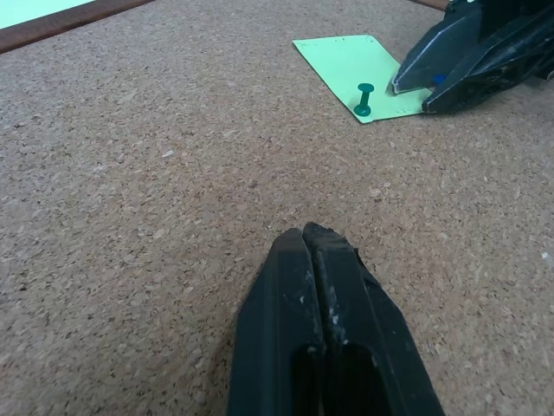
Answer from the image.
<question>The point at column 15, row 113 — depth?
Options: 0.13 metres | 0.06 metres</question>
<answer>0.13 metres</answer>
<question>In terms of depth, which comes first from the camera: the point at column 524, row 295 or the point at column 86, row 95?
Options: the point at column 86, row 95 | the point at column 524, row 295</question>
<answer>the point at column 524, row 295</answer>
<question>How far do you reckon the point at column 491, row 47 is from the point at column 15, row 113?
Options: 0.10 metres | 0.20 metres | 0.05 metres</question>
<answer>0.20 metres</answer>
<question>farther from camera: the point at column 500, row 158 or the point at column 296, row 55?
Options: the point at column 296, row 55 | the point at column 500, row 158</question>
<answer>the point at column 296, row 55</answer>
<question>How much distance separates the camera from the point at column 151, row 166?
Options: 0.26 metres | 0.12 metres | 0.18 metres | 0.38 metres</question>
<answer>0.12 metres</answer>
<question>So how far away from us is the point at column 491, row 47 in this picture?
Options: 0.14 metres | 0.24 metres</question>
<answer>0.14 metres</answer>
